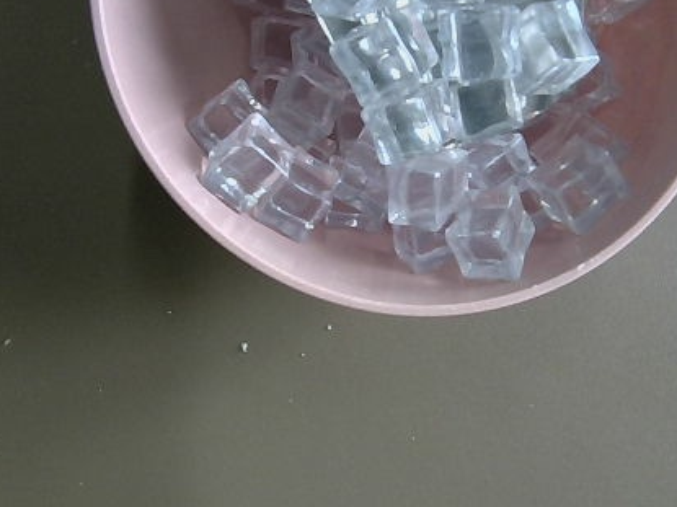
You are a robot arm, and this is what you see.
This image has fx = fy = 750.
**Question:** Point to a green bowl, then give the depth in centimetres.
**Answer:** This photo doesn't show any green bowl.

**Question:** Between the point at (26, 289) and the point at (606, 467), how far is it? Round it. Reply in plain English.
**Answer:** Measured point to point, the point at (606, 467) and the point at (26, 289) are 27 cm apart.

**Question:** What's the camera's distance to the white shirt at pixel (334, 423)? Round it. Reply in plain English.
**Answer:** This photo doesn't show any white shirt.

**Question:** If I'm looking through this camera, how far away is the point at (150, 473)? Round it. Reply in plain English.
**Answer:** The scene depth at the point at (150, 473) is 33 cm.

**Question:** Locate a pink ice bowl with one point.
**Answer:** (144, 70)

